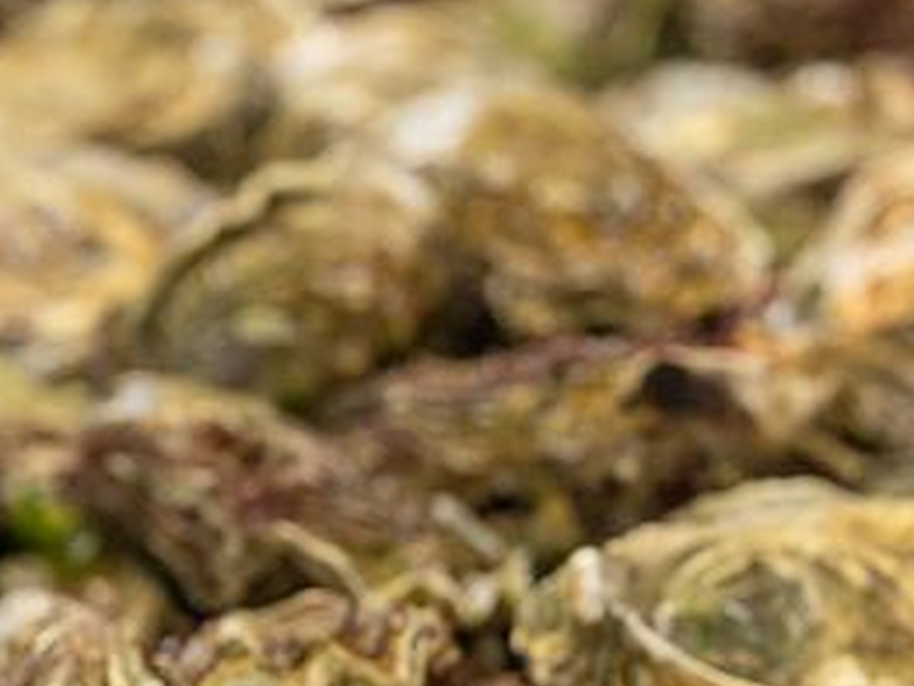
longest extent of the oyster at 579,432 ... 3.7 inches
distance from camera to the oyster at 579,432 ... 36.7 inches
